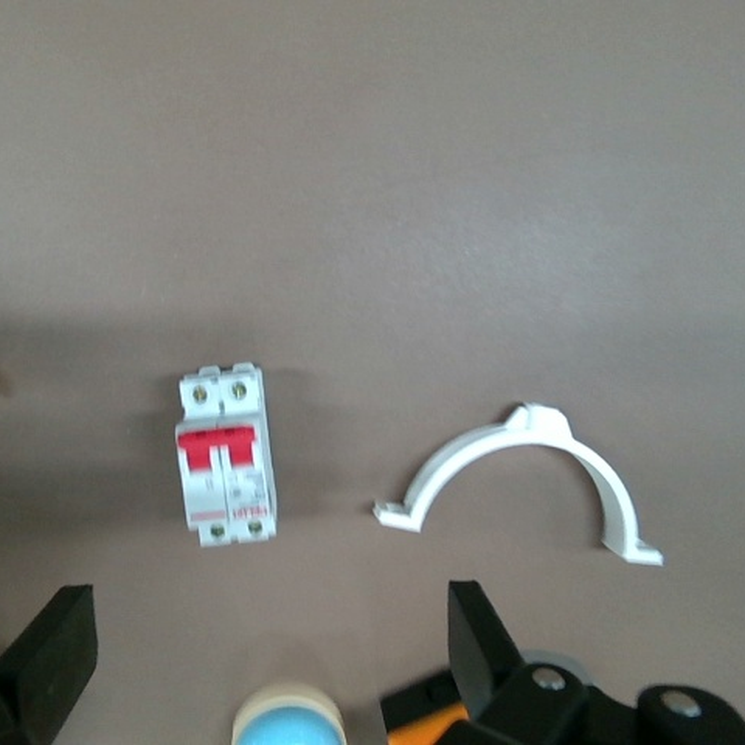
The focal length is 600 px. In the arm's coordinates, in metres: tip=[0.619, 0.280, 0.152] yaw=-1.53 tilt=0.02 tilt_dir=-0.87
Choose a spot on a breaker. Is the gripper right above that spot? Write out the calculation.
Breaker: pixel (225, 453)
Going straight down, the gripper lands at: (283, 460)
Offset right in the image ≈ -0.021 m
Offset up in the image ≈ 0.020 m
Image right, in the arm's axes = (cos(yaw), sin(yaw)) = (cos(-1.53), sin(-1.53)) = (0.041, -0.999)
Image up, in the arm's axes = (-sin(yaw), cos(yaw)) = (0.999, 0.041)
Move = offset right × image right + offset up × image up = -0.021 × (0.041, -0.999) + 0.020 × (0.999, 0.041) = (0.019, 0.022) m
New position = tip + move = (0.619, 0.280) + (0.019, 0.022) = (0.638, 0.302) m
Distance to move = √(0.019² + 0.022²) = 0.029 m
Lined up (within 0.02 m)? 0.029 ≥ 0.02, so no
